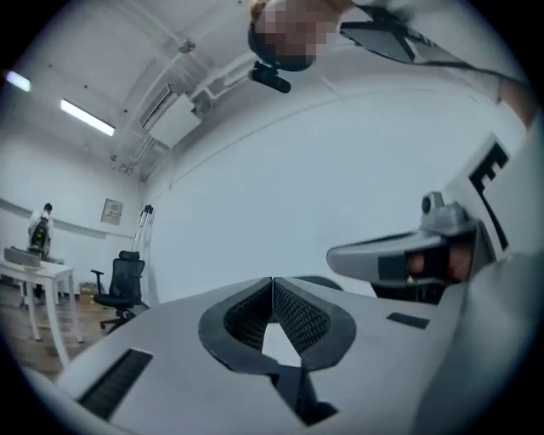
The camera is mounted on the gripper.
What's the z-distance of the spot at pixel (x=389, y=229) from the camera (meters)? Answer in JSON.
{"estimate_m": 0.651}

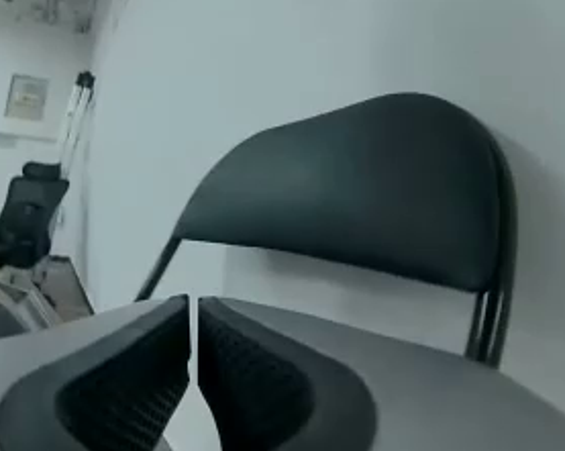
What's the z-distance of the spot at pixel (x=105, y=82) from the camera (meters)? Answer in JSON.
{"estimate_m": 1.922}

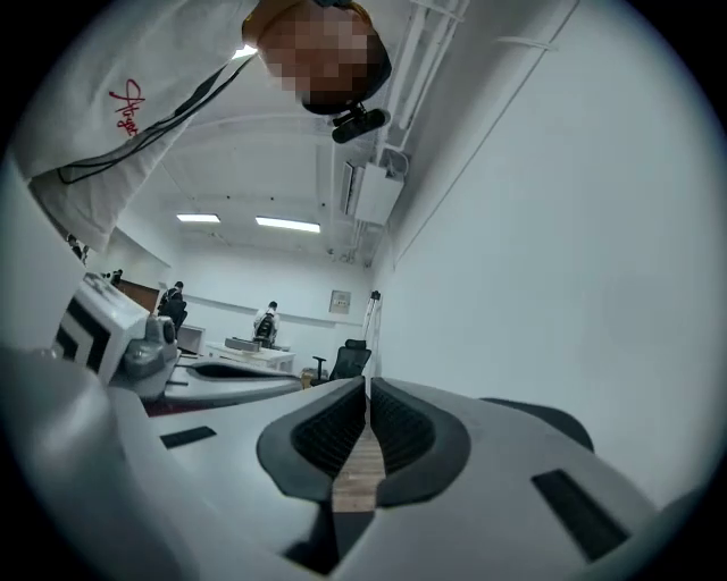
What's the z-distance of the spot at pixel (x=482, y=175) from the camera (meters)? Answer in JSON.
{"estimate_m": 0.861}

